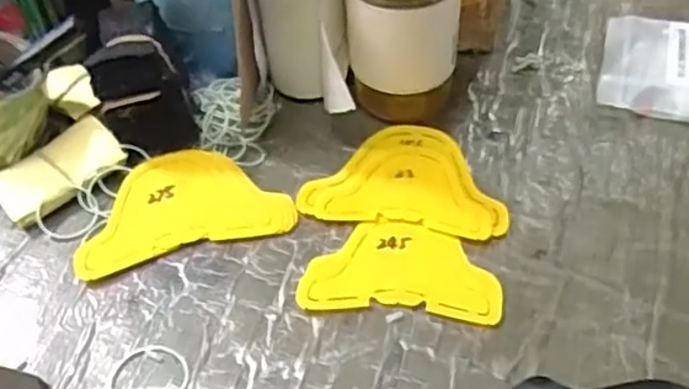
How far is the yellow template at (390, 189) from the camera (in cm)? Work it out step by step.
Opposite edges: (297, 192), (509, 221)
True size: about 15.8 cm
Apparent size = sqrt((509 - 297)^2 + (221 - 192)^2) = 214 px
Focal length: about 710 px
Depth = focal length * true size / apparent size = 710 * 15.8 / 214 = 52.4 cm
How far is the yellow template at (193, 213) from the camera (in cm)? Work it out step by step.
Opposite edges: (72, 259), (294, 203)
True size: about 16.6 cm
Apparent size = sqrt((294 - 72)^2 + (259 - 203)^2) = 229 px
Depth = focal length * true size / apparent size = 710 * 16.6 / 229 = 51.5 cm
